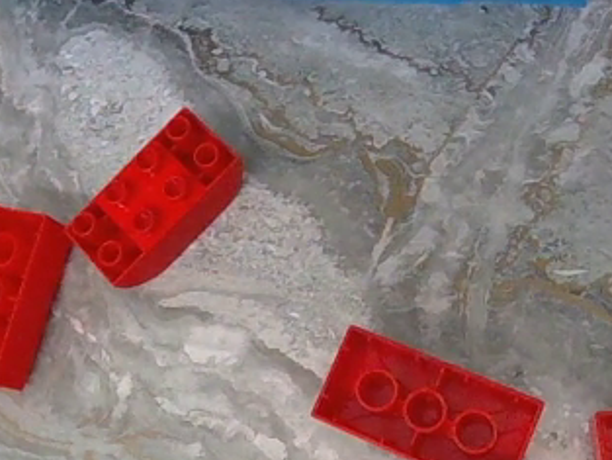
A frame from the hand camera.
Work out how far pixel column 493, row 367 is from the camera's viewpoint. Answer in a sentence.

The range from the camera to pixel column 493, row 367 is 24.7 cm.

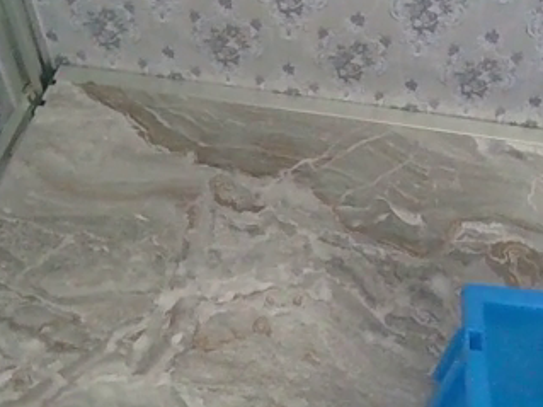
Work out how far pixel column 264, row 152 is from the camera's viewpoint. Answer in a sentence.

The range from the camera to pixel column 264, row 152 is 58.9 cm.

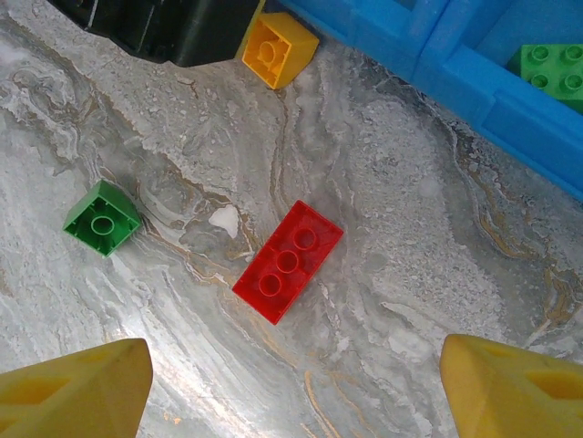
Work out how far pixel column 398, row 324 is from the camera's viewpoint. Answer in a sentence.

The range from the camera to pixel column 398, row 324 is 20.5 cm.

